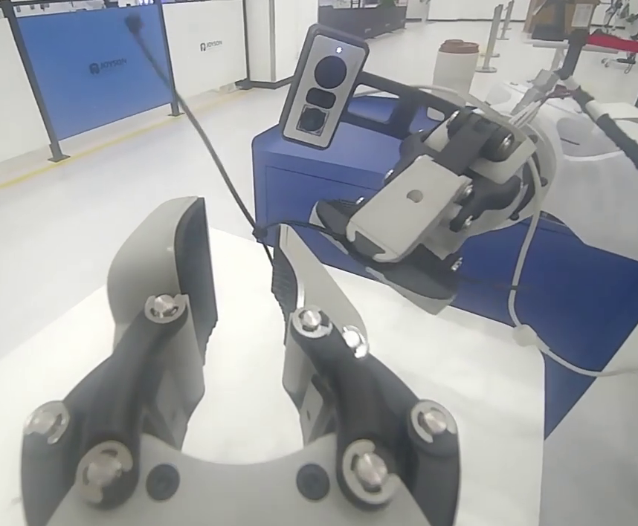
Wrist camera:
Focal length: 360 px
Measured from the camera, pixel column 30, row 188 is 2190 millimetres away.
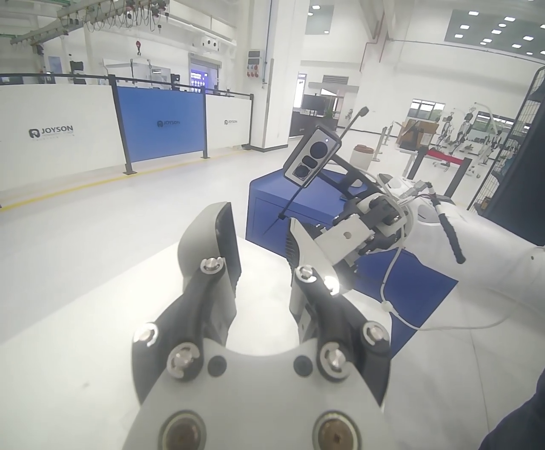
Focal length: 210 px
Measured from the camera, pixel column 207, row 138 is 3665 millimetres away.
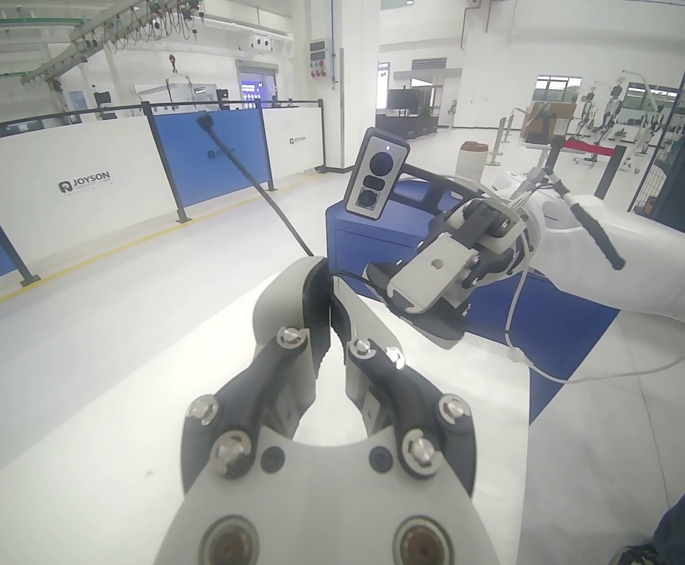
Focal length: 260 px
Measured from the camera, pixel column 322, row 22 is 3426 millimetres away.
